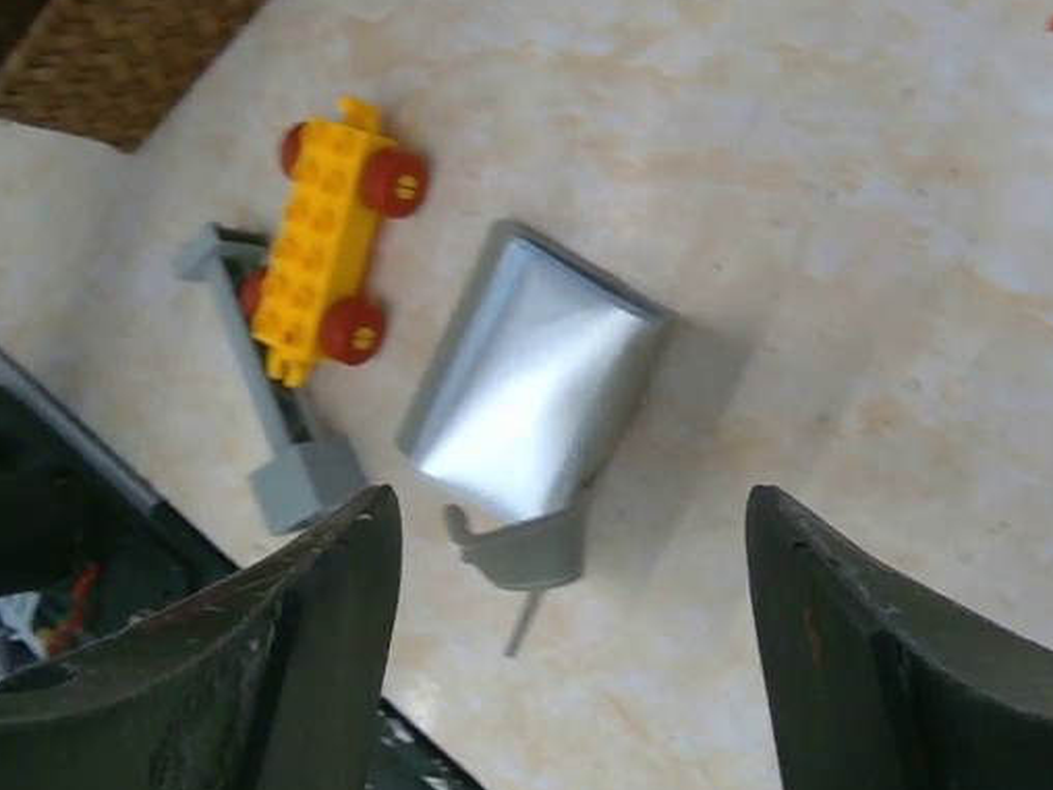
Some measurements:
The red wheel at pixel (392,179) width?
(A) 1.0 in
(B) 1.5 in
(A)

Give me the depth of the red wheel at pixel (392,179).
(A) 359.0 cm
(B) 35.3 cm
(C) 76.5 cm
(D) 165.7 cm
(B)

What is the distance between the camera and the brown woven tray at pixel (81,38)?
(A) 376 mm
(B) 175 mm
(A)

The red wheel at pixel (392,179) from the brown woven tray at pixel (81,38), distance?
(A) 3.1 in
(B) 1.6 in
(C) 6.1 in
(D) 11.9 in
(C)

